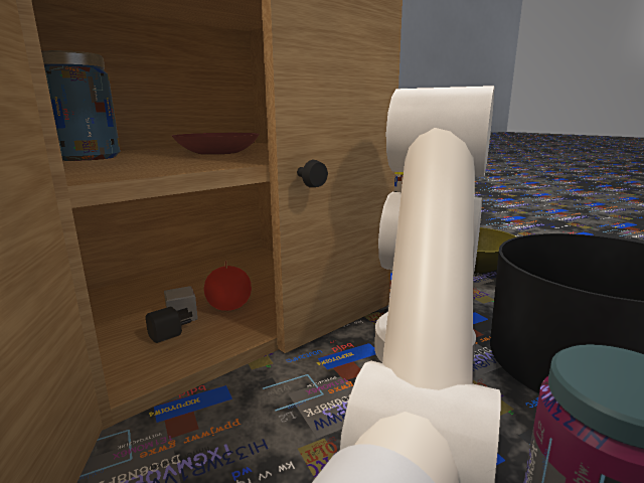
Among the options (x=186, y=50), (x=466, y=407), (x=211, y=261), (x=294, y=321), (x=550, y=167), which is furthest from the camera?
(x=550, y=167)

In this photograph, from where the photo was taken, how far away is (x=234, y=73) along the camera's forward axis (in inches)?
26.70

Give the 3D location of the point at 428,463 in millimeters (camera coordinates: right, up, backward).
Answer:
(56, -116, -216)

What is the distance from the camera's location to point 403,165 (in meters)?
0.403

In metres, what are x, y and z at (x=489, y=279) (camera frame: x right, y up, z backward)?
(0.272, -0.061, -0.670)

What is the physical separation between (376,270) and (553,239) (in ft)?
0.726

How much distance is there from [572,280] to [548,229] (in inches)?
18.72

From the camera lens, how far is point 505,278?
42.1cm

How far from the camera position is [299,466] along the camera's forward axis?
31.9 centimetres

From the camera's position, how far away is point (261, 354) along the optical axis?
0.460 m

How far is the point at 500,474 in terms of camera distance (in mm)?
310

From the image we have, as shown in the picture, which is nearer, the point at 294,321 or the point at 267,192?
the point at 294,321

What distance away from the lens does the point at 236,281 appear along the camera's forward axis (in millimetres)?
514

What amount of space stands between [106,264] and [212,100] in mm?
302

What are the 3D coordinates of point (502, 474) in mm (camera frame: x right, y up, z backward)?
(136, -175, -310)

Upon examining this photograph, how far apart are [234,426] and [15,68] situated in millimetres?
309

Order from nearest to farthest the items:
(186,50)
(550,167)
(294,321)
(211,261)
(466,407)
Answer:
(466,407) < (294,321) < (186,50) < (211,261) < (550,167)

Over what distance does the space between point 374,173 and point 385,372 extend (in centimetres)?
27.8

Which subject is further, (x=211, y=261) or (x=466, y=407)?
(x=211, y=261)

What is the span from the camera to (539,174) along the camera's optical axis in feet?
5.787

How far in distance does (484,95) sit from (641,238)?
29.54 inches

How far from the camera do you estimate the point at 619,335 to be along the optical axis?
0.341 meters

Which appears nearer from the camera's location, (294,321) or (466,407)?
(466,407)
